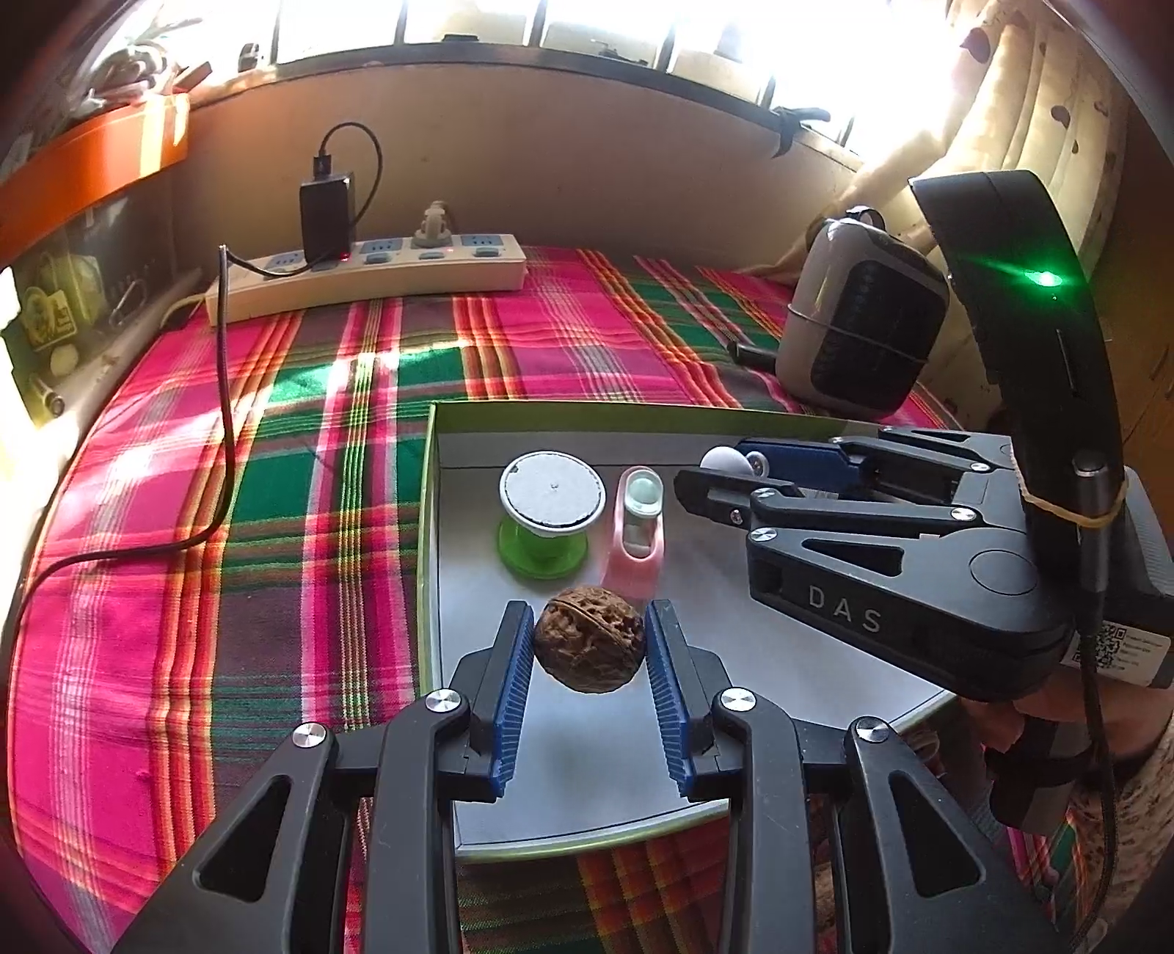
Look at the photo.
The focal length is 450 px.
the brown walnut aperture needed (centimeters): 2.9
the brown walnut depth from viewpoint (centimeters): 10.7
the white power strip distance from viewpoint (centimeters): 27.0
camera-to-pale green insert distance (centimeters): 16.4
